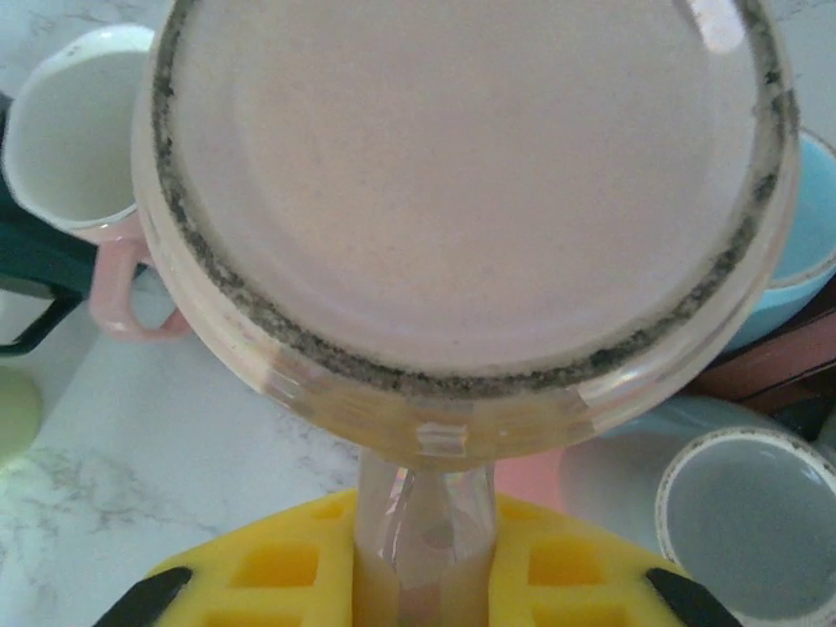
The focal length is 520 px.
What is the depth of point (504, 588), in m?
0.059
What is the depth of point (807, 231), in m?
0.148
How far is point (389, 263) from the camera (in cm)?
5.5
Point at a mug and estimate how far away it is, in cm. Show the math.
Position in the image: (68, 133)
Edge pixels: (71, 44), (106, 330)
Apparent size = √((106 - 71)² + (330 - 44)²) = 288 px
Real size ≈ 11.5 cm
Distance from the camera = focal length × real size / apparent size = 520 × 11.5 / 288 = 20.8 cm
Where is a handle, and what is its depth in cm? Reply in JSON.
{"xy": [118, 260], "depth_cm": 19.2}
